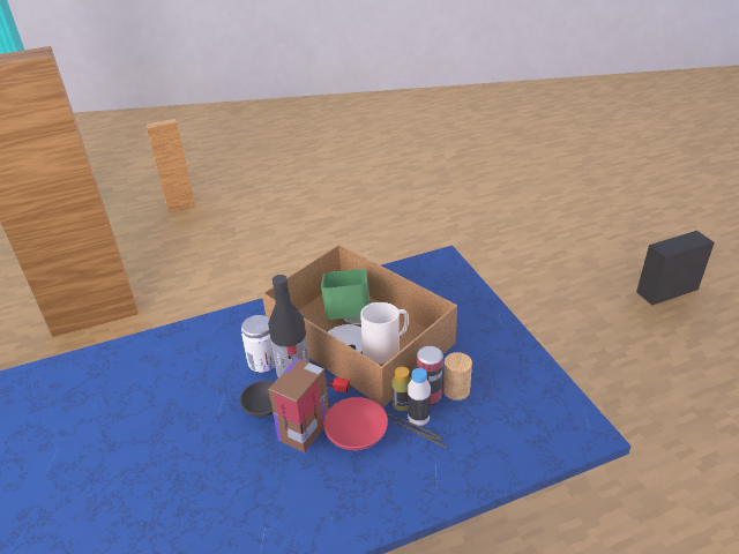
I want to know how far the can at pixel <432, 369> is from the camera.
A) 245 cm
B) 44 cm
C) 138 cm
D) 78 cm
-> C)
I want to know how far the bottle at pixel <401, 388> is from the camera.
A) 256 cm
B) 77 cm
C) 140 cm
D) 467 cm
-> C)
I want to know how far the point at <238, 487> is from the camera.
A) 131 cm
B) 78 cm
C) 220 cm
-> A)
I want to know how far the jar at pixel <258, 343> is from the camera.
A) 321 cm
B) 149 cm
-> B)
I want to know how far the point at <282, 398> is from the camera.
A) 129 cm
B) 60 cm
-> A)
